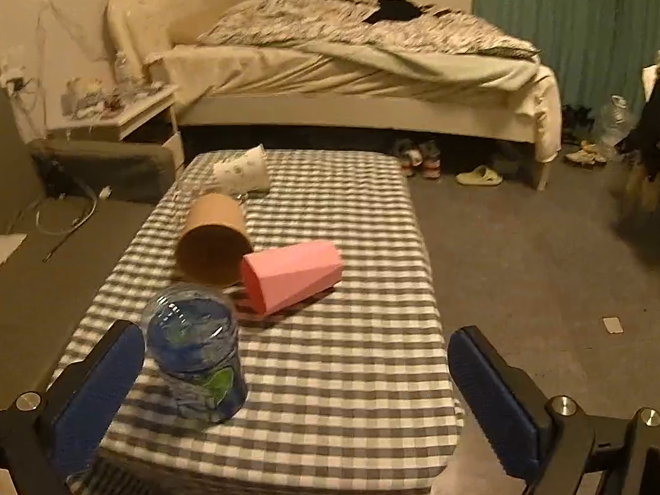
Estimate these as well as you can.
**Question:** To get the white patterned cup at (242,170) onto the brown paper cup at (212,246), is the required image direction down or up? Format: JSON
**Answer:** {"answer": "down"}

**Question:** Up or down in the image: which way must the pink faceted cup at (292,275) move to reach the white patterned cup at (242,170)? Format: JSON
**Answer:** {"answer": "up"}

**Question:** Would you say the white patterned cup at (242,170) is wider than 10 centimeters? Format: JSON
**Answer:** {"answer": false}

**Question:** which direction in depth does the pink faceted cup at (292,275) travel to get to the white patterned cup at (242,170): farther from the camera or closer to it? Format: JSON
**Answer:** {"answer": "farther"}

